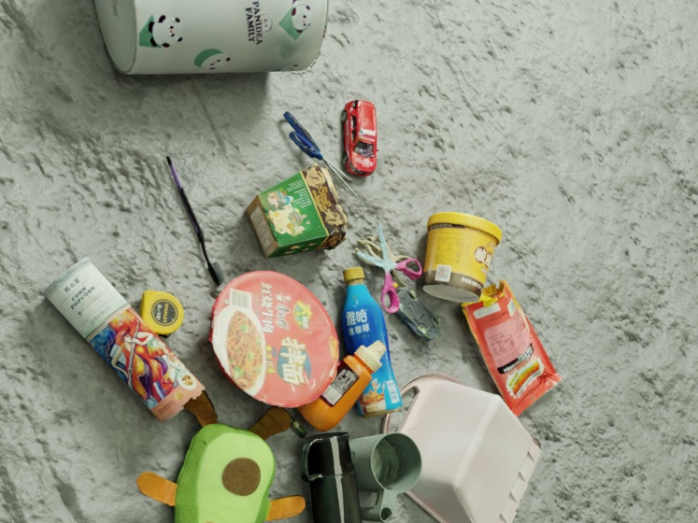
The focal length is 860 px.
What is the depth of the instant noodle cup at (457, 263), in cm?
133.8
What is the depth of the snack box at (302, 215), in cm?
120.4
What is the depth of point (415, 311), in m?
1.307
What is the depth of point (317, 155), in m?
1.246
